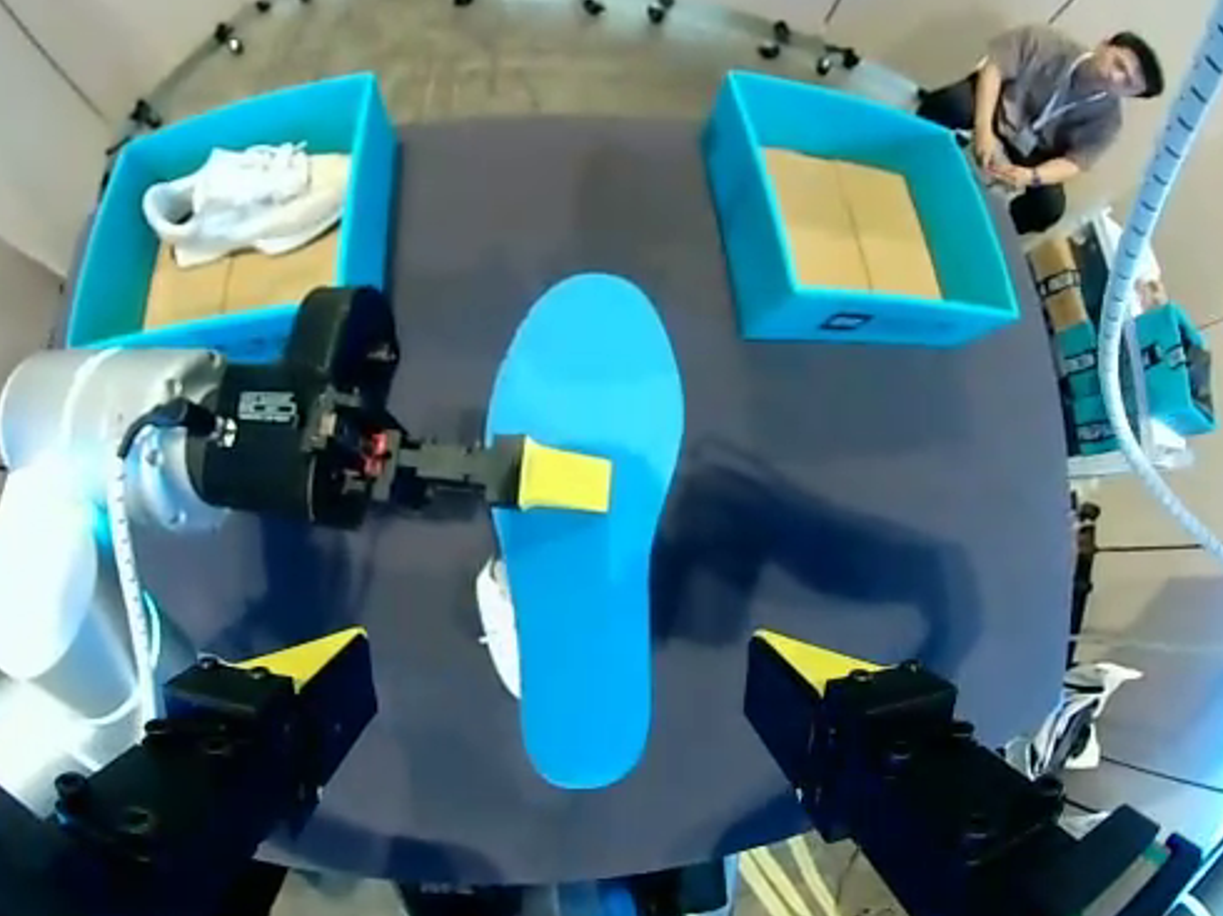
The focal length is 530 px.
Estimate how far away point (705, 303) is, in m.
0.580
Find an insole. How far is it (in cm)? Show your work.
Position in the image: (590, 512)
Endpoints: (495, 531), (655, 531)
Size in pixels = 655 - 495 = 160 px
Actual size: about 6.8 cm
Distance = focal length * actual size / size in pixels = 530 * 6.8 / 160 = 22.5 cm
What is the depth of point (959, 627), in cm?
55.0
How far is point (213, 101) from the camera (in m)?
1.429
